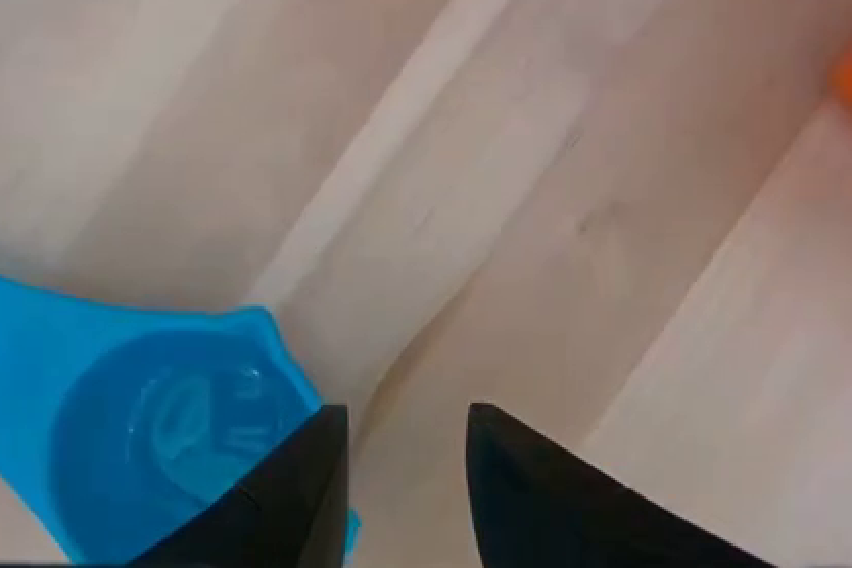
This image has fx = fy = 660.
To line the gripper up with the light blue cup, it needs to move 6.6 cm left.
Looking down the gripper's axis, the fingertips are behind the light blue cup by 5.3 cm.
